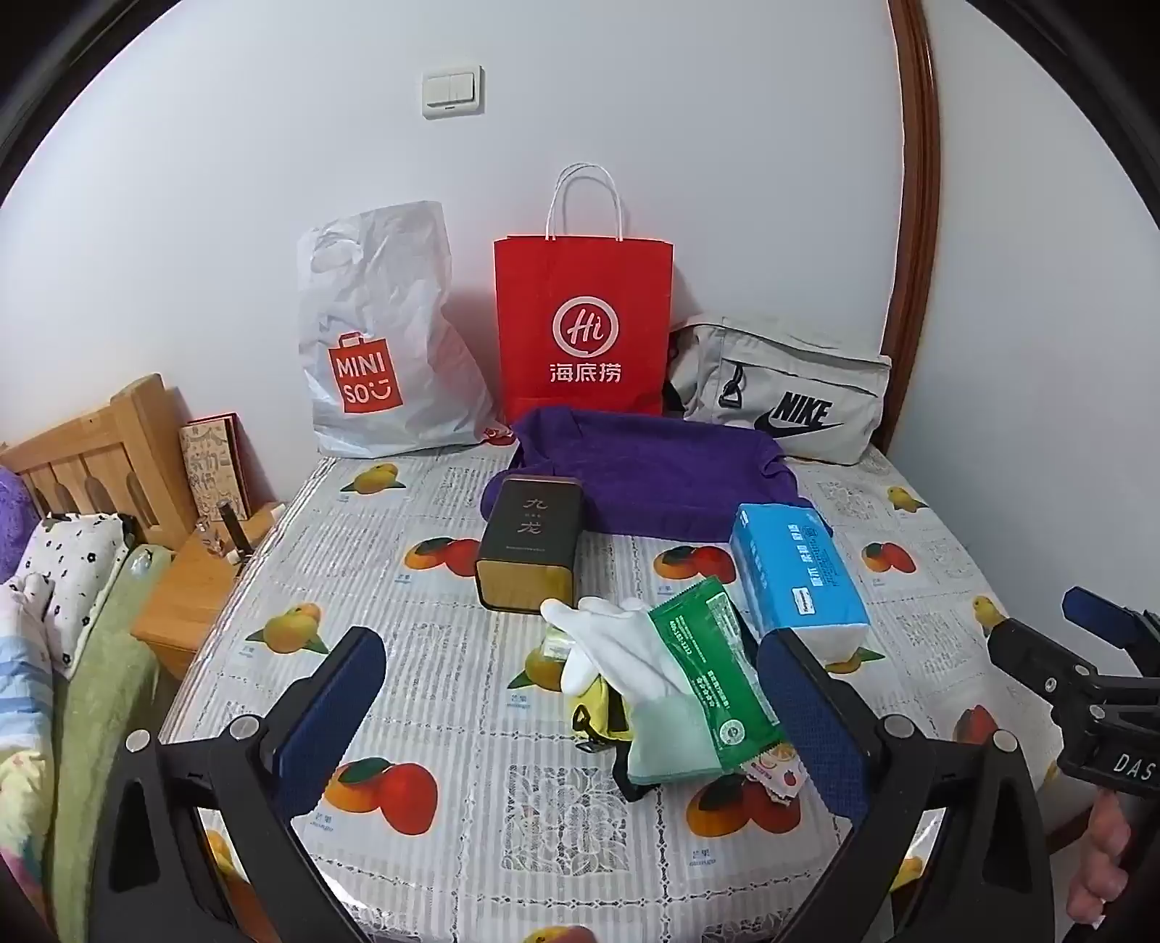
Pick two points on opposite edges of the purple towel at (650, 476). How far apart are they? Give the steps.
Actual size ≈ 34.6 cm
Opposite edges: (513, 462), (797, 492)
Size in the image = √((797 - 513)² + (492 - 462)²) = 286 px
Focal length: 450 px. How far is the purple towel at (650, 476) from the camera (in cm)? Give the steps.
Depth = focal length × actual size / size in the image = 450 × 34.6 / 286 = 54.4 cm
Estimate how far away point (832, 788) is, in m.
0.064
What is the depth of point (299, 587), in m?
0.381
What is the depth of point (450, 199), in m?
0.530
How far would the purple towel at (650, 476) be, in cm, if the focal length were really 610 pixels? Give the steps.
Depth = focal length × actual size / size in the image = 610 × 34.6 / 286 = 73.8 cm
